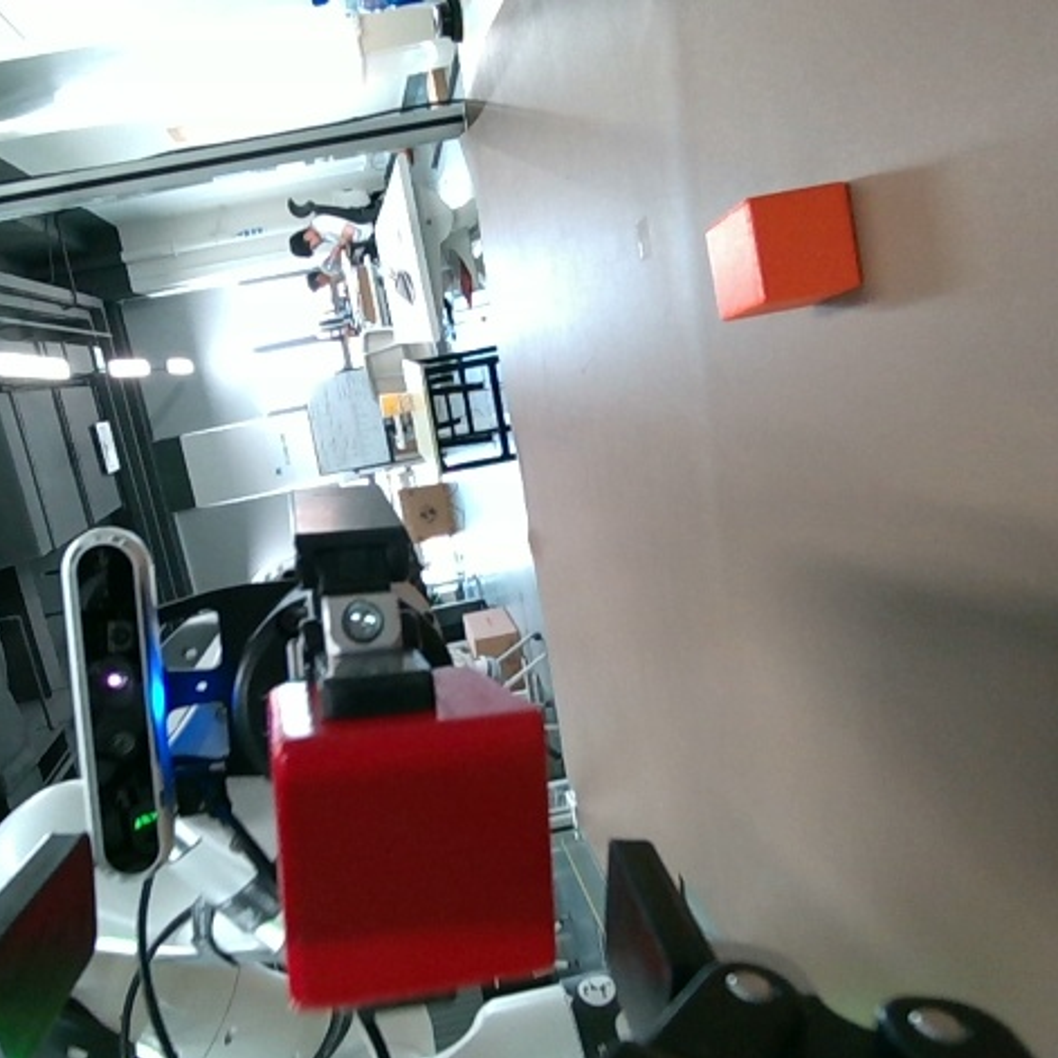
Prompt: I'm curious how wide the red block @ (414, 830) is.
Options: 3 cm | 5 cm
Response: 5 cm

